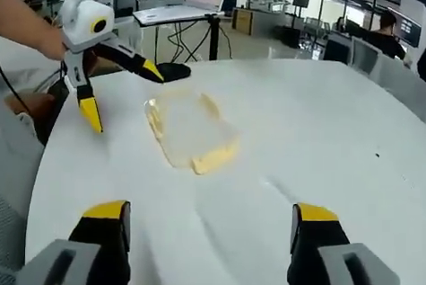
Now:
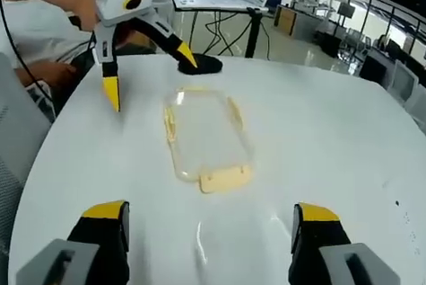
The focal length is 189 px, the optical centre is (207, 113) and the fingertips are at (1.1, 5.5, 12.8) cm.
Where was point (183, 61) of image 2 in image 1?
[150, 76]
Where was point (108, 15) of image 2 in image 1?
[78, 40]
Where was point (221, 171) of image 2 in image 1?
[209, 153]
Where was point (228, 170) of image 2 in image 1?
[215, 151]
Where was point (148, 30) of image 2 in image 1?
[112, 53]
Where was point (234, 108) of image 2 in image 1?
[210, 102]
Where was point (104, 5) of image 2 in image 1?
[73, 31]
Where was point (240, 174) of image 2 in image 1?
[226, 153]
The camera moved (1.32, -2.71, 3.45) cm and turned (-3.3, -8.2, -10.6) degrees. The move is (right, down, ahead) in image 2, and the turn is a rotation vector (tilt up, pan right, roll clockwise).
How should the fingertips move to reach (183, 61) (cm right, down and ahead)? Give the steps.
Same point in image 1: (150, 76)
Lens distortion: too large to triangulate
Depth ≈ 30.3 cm
Right of the camera ≈ -4.0 cm
Down from the camera ≈ -8.6 cm
Offset = (right, down, depth) − fingertips = (-4.0, -8.6, 30.3) − (1.1, 5.5, 12.8) = (-5.1, -14.1, 17.5) cm
Between the fingers? no
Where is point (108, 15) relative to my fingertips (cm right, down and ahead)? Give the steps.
Same point in image 1: (78, 40)
Lens distortion: too large to triangulate
Depth ≈ 20.8 cm
Right of the camera ≈ -13.5 cm
Down from the camera ≈ -13.4 cm
Offset = (right, down, depth) − fingertips = (-13.5, -13.4, 20.8) − (1.1, 5.5, 12.8) = (-14.6, -18.9, 8.0) cm
Between the fingers? no
